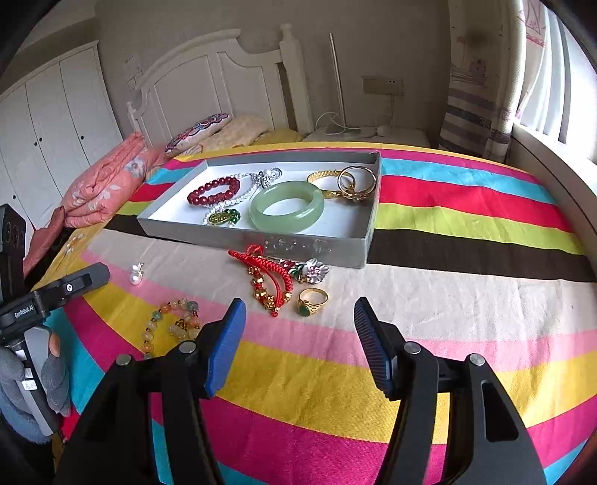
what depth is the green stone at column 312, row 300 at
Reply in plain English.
Estimated at 16.5 cm.
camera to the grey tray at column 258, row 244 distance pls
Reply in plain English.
About 19.7 cm from the camera.
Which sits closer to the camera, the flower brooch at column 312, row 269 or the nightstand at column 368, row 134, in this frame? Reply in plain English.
Looks like the flower brooch.
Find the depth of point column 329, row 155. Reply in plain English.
That's 29.3 cm.
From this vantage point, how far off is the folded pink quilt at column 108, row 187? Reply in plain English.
79.6 cm, roughly.
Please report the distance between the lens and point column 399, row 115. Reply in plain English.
It's roughly 84.3 cm from the lens.
